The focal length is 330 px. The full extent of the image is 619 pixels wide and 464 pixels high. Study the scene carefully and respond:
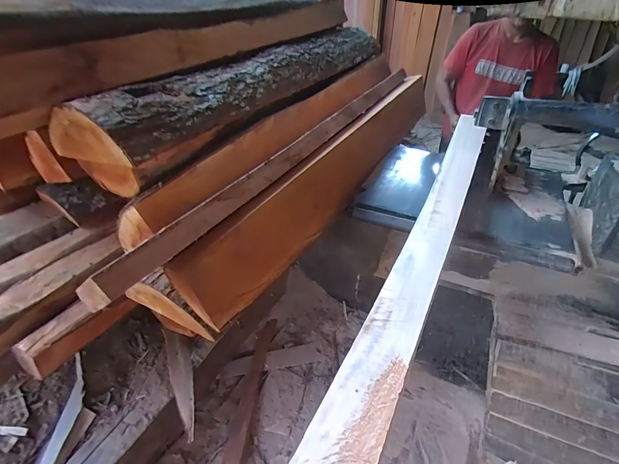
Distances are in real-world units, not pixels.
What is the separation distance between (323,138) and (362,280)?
2.396 feet

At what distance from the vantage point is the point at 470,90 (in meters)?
1.766

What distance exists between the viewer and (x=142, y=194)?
0.933 m

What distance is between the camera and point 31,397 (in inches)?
44.63

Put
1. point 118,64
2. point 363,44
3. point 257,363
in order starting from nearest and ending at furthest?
point 118,64, point 257,363, point 363,44

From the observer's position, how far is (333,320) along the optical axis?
68.45 inches

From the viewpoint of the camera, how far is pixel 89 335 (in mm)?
1054

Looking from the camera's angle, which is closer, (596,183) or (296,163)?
(296,163)

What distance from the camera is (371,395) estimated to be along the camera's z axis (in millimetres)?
604

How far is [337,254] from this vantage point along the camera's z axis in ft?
5.297

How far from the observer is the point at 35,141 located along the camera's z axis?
98.2 cm

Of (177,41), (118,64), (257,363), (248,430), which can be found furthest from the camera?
(257,363)

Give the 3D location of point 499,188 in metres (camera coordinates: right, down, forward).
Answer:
(0.818, -0.186, 1.445)

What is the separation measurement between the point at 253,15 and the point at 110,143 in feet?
3.097

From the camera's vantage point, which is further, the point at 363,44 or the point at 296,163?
the point at 363,44

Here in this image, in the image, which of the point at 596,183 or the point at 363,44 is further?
the point at 363,44

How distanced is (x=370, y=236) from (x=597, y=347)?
897 mm

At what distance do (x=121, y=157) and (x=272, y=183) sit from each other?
406 millimetres

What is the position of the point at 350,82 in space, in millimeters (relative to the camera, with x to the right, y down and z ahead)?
(221, -807, 1804)

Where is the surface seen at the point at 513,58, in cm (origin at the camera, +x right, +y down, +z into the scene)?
(100.0, -85.1, 164.6)

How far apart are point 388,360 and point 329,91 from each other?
137.9cm

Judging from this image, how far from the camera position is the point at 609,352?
1104 mm

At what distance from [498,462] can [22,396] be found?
1.805 meters
